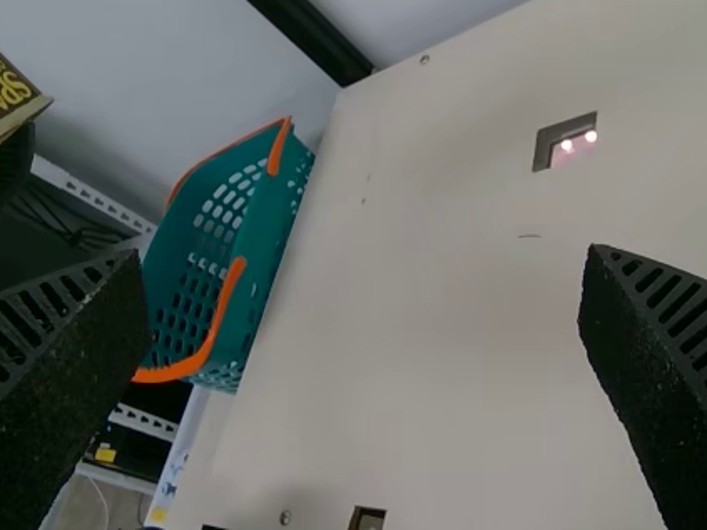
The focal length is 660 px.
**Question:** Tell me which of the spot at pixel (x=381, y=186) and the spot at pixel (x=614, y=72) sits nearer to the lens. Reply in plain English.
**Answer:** The spot at pixel (x=614, y=72) is nearer the lens.

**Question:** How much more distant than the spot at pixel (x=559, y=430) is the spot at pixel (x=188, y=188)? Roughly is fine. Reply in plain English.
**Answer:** It's 601 mm deeper.

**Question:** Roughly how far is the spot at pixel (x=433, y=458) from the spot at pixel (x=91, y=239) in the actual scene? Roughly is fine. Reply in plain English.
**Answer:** 1120 mm or so.

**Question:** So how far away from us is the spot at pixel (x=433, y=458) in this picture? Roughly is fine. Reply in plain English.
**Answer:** 525 mm, roughly.

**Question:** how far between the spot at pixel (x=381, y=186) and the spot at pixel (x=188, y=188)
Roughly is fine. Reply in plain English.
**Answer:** 417 mm or so.

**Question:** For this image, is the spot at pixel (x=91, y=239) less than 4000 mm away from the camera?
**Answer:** Yes.

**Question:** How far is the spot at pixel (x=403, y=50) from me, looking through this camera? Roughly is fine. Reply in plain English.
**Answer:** Around 916 mm.

